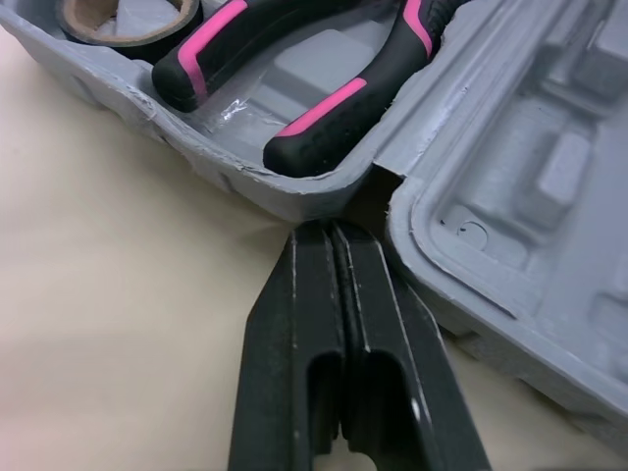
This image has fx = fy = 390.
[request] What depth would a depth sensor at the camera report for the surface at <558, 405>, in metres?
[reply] Its depth is about 0.083 m.
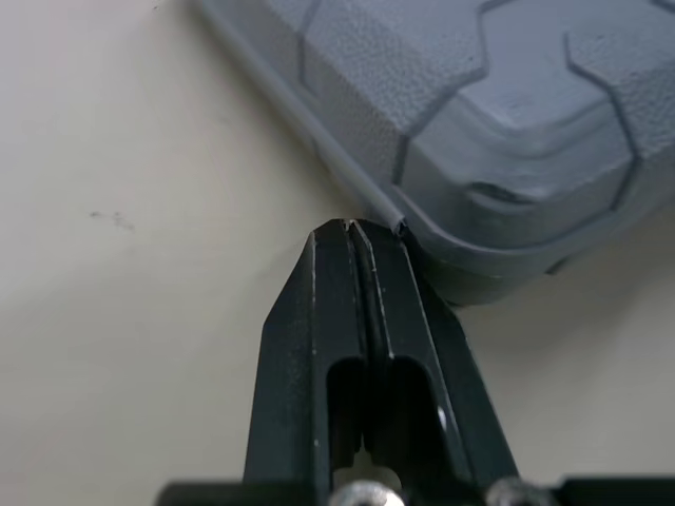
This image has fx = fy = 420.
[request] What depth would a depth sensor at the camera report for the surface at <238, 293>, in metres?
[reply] Its depth is about 0.100 m.
